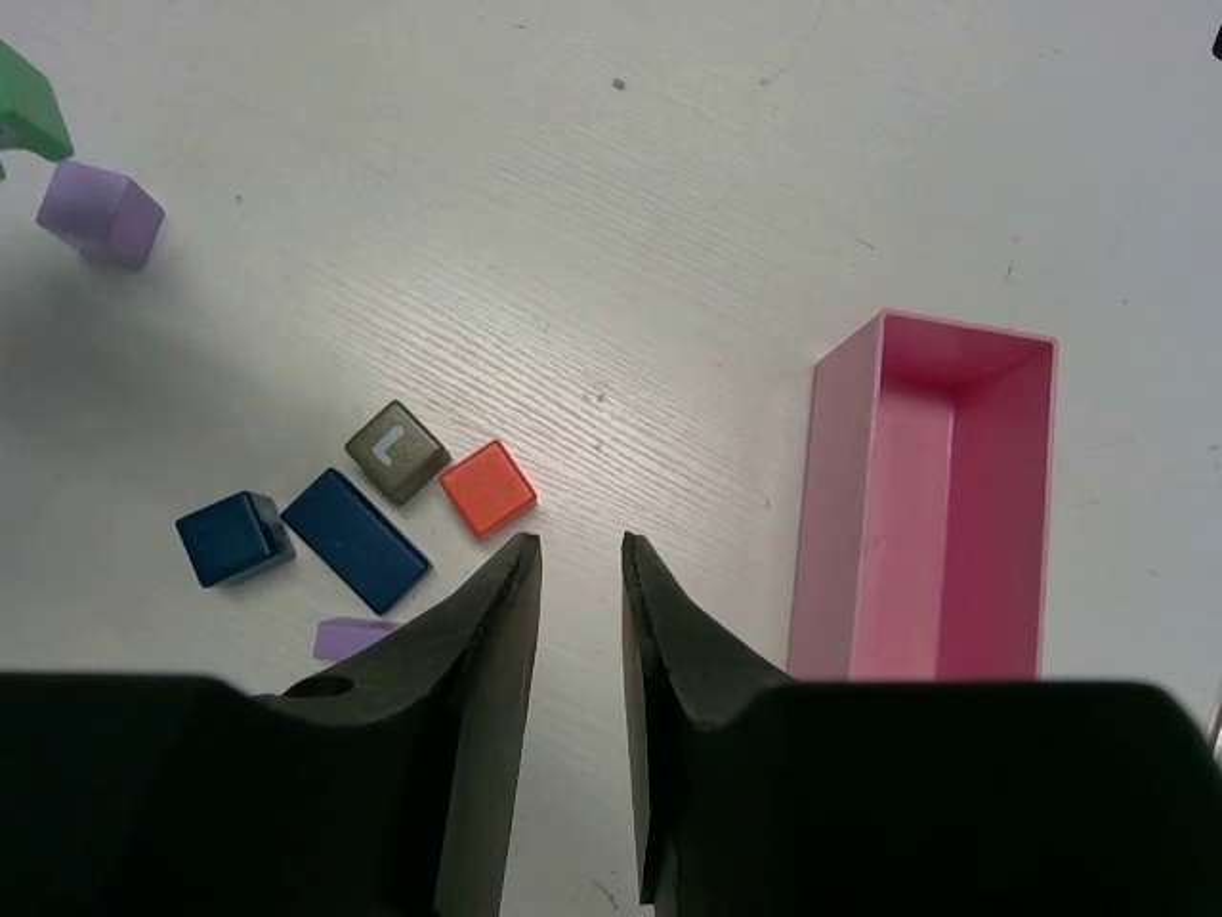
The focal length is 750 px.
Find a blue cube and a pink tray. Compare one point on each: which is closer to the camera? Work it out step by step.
Blue cube: pixel (235, 539), depth ≈ 29.2 cm
Pink tray: pixel (923, 545), depth ≈ 34.7 cm
Comparison: 29.2 < 34.7
Closer to the camera: blue cube
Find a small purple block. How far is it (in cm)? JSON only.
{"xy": [96, 209], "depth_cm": 30.2}
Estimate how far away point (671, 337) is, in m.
0.351
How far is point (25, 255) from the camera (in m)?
0.326
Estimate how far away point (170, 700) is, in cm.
3.5
